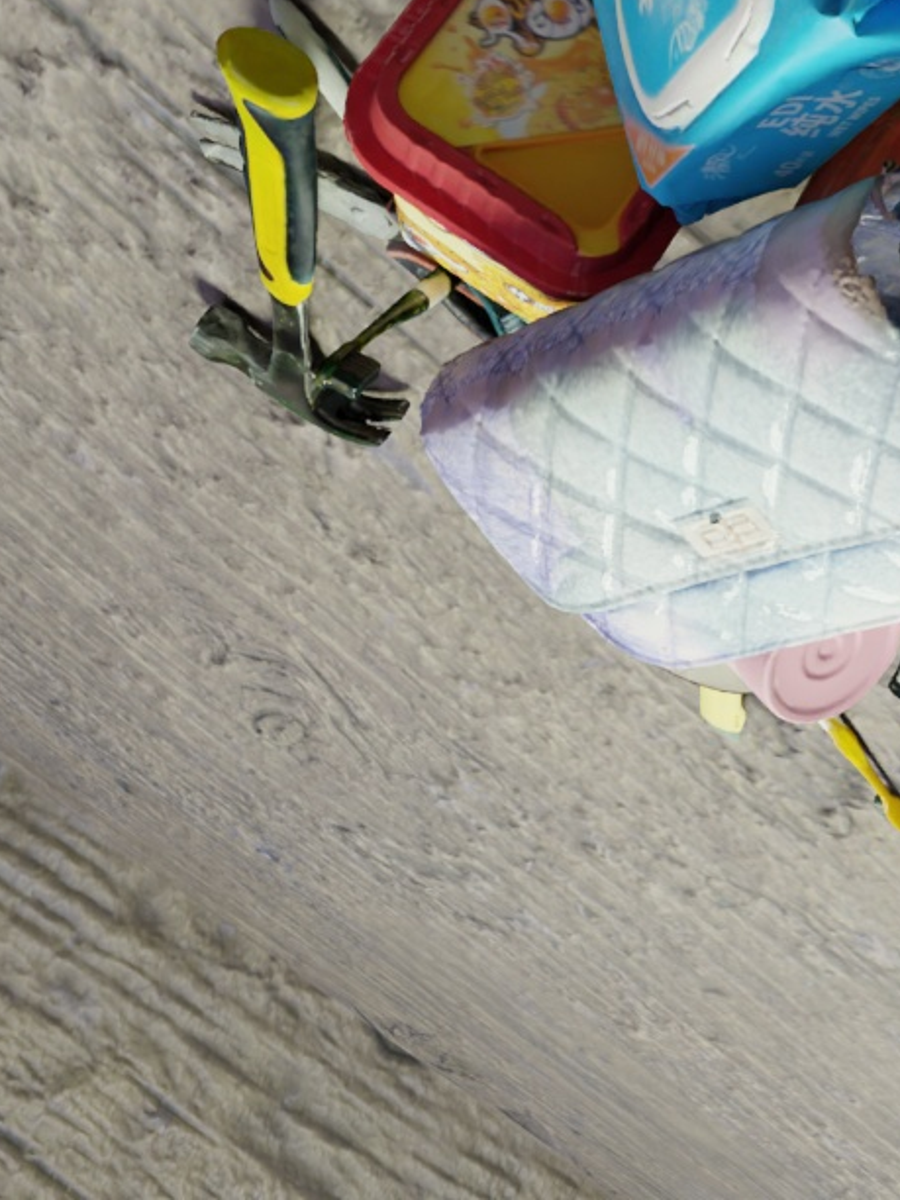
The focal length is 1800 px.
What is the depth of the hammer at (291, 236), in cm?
84.0
